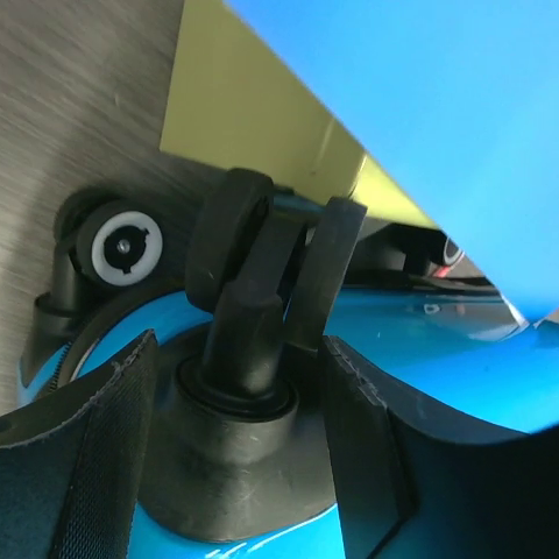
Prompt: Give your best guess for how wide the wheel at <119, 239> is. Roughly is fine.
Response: It's about 2 inches across.

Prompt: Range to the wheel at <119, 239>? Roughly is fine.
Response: About 10 inches from the camera.

